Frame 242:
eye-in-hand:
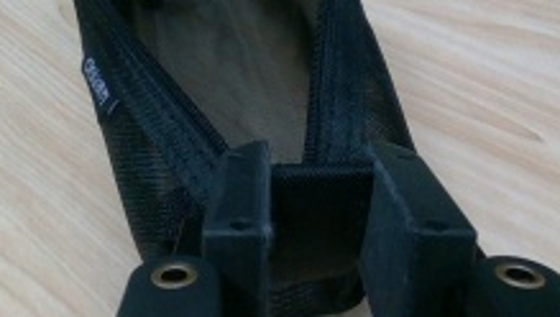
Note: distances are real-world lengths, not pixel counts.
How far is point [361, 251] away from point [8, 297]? About 12.6 centimeters
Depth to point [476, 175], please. About 20.3 centimeters
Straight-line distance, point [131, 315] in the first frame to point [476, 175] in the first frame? About 16.5 centimeters
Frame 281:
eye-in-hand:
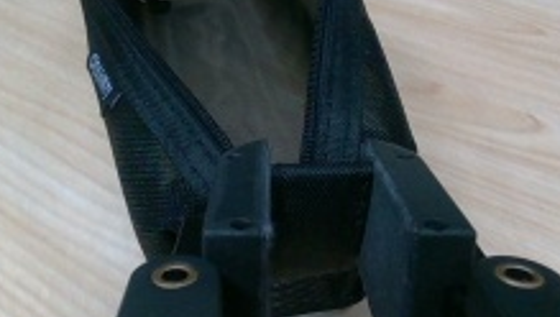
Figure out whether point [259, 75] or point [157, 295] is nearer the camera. Point [157, 295]
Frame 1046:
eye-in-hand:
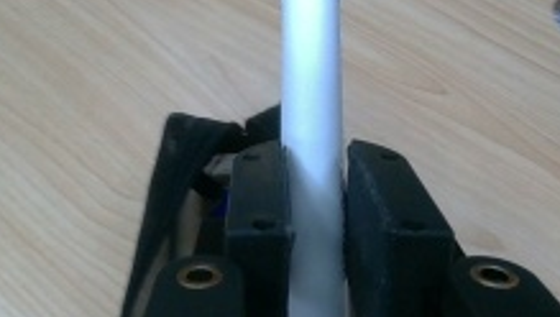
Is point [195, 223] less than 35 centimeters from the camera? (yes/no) Yes
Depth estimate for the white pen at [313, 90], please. About 10.8 centimeters
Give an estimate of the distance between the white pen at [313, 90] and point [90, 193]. About 21.3 centimeters
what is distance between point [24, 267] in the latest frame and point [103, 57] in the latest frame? About 13.4 centimeters
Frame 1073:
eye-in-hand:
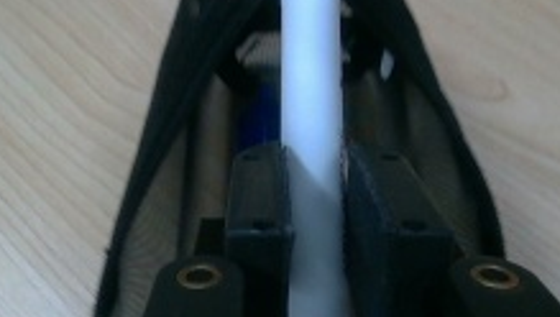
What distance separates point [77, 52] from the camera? About 23.1 centimeters
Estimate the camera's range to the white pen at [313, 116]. About 10.3 centimeters
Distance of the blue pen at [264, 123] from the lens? About 21.2 centimeters
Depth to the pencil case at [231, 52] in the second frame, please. About 25.3 centimeters
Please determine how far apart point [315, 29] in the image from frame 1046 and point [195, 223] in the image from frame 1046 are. About 18.1 centimeters
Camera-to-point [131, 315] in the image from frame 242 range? About 6.3 centimeters
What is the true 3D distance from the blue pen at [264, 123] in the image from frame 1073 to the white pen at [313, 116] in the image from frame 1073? About 11.0 centimeters
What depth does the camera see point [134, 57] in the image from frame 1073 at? About 22.8 centimeters
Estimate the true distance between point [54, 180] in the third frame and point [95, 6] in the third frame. About 12.7 centimeters
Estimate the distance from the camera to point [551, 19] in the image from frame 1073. About 22.8 centimeters
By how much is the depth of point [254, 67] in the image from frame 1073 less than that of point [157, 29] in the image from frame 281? 4.7 centimeters
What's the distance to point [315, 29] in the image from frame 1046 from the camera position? About 11.5 centimeters
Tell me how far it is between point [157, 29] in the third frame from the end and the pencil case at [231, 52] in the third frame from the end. About 4.3 centimeters
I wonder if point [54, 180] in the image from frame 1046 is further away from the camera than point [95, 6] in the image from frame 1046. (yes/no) No
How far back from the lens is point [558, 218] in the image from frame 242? About 18.9 centimeters
